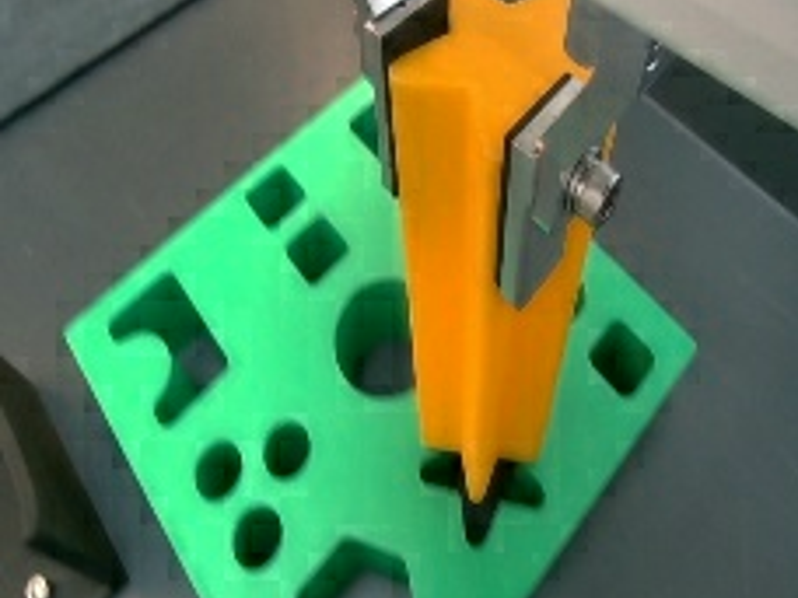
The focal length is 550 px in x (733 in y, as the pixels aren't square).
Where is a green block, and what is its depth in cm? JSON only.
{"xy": [295, 456], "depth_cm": 27.9}
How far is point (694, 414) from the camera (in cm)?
31.5
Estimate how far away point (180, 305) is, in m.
0.31
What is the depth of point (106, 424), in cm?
31.7
